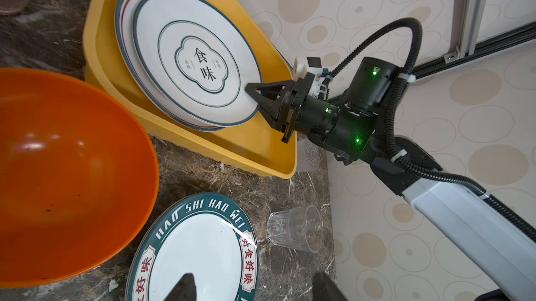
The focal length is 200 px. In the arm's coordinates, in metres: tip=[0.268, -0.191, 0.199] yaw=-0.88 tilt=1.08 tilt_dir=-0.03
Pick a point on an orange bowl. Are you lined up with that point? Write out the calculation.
Orange bowl: at (53, 173)
Spot straight below the gripper: (105, 255)
Error right in the picture ≈ -0.057 m
Error up in the picture ≈ 0.063 m
Picture right, in the arm's axes = (cos(yaw), sin(yaw)) = (cos(-0.88), sin(-0.88)) = (0.637, -0.771)
Picture up, in the arm's axes = (-sin(yaw), cos(yaw)) = (0.771, 0.637)
Move = error right × picture right + error up × picture up = -0.057 × (0.637, -0.771) + 0.063 × (0.771, 0.637) = (0.012, 0.084) m
Target = tip + move = (0.268, -0.191) + (0.012, 0.084) = (0.280, -0.107) m
Distance to move = √(0.012² + 0.084²) = 0.085 m
Lined up (within 0.02 m)? 0.085 ≥ 0.02, so no
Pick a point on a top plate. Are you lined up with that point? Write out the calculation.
Top plate: at (198, 70)
Spot straight below the gripper: (105, 255)
Error right in the picture ≈ 0.071 m
Error up in the picture ≈ 0.238 m
Picture right, in the arm's axes = (cos(yaw), sin(yaw)) = (cos(-0.88), sin(-0.88)) = (0.637, -0.771)
Picture up, in the arm's axes = (-sin(yaw), cos(yaw)) = (0.771, 0.637)
Move = error right × picture right + error up × picture up = 0.071 × (0.637, -0.771) + 0.238 × (0.771, 0.637) = (0.229, 0.097) m
Target = tip + move = (0.268, -0.191) + (0.229, 0.097) = (0.497, -0.094) m
Distance to move = √(0.229² + 0.097²) = 0.249 m
Lined up (within 0.02 m)? 0.249 ≥ 0.02, so no
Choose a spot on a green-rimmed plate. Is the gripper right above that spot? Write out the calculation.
Green-rimmed plate: at (198, 264)
Spot straight below the gripper: (105, 255)
Error right in the picture ≈ 0.103 m
Error up in the picture ≈ -0.018 m
Picture right, in the arm's axes = (cos(yaw), sin(yaw)) = (cos(-0.88), sin(-0.88)) = (0.637, -0.771)
Picture up, in the arm's axes = (-sin(yaw), cos(yaw)) = (0.771, 0.637)
Move = error right × picture right + error up × picture up = 0.103 × (0.637, -0.771) + (-0.018) × (0.771, 0.637) = (0.052, -0.091) m
Target = tip + move = (0.268, -0.191) + (0.052, -0.091) = (0.320, -0.282) m
Distance to move = √(0.052² + (-0.091)²) = 0.105 m
Lined up (within 0.02 m)? 0.105 ≥ 0.02, so no
